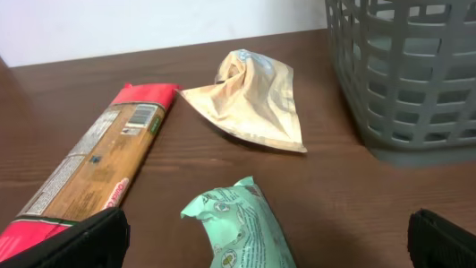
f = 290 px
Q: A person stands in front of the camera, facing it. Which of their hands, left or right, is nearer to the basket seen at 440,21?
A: Left
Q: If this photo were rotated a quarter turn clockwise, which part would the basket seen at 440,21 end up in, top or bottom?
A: Bottom
